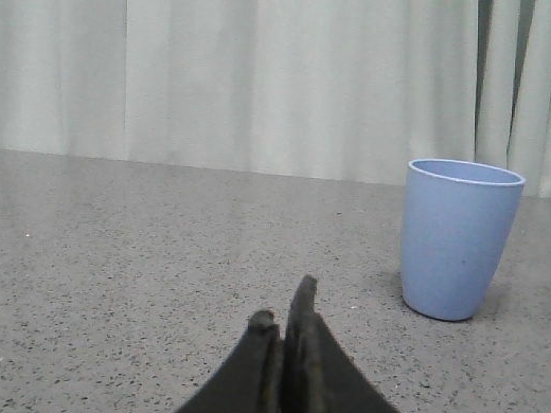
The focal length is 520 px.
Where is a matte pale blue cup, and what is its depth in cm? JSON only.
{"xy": [458, 238], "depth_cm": 34.3}
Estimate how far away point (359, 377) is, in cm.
9.0
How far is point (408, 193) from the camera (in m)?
0.366
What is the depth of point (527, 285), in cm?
45.7
